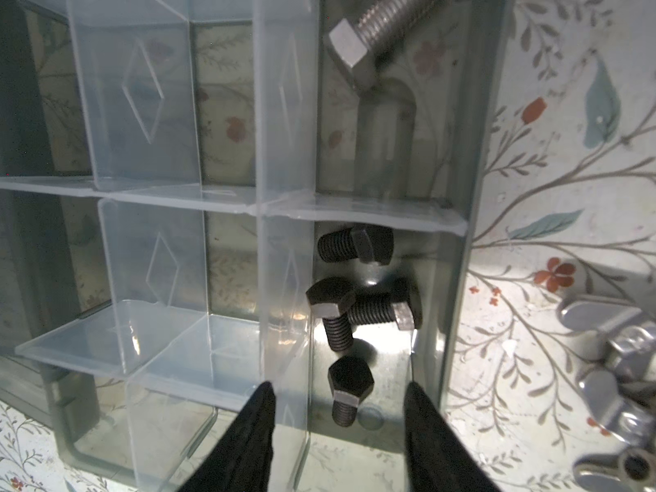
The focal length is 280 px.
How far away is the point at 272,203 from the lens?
0.092 m

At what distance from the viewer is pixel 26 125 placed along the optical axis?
0.135 meters

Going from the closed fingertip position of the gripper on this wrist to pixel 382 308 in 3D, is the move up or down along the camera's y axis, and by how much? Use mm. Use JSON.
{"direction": "up", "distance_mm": 21}

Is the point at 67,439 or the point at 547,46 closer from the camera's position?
the point at 547,46

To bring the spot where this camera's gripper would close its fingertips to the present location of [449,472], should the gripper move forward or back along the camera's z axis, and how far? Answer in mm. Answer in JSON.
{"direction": "back", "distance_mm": 33}

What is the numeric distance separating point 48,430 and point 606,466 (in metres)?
0.409

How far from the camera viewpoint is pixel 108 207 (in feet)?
0.346

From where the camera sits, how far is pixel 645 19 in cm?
9.4

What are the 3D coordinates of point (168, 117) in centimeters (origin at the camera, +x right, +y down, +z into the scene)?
(-7.3, -5.5, 12.9)

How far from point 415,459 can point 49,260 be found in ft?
0.626

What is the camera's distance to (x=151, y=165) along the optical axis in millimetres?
122

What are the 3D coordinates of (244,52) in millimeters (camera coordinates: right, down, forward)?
(-40, -87, 133)

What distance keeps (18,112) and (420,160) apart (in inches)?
7.31

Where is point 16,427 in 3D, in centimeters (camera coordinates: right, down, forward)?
(-28.5, 15.5, 26.9)

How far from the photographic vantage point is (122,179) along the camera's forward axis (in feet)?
0.360

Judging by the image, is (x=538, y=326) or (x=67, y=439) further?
(x=67, y=439)

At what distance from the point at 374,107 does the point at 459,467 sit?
0.123m

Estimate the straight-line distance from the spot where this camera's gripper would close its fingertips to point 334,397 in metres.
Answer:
0.049

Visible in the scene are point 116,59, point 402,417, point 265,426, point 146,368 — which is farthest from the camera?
point 402,417

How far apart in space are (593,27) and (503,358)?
13.7 centimetres

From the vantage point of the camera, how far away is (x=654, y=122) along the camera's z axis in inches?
3.95

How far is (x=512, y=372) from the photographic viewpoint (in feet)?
0.453

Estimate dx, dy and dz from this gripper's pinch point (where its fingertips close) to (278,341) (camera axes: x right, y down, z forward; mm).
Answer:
(-23, -13, 17)

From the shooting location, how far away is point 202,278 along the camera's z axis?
16.6 centimetres

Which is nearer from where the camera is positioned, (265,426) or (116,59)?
(265,426)

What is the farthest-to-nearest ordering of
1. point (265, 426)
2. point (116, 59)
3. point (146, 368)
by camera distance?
point (146, 368) → point (116, 59) → point (265, 426)

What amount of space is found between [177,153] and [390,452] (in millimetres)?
196
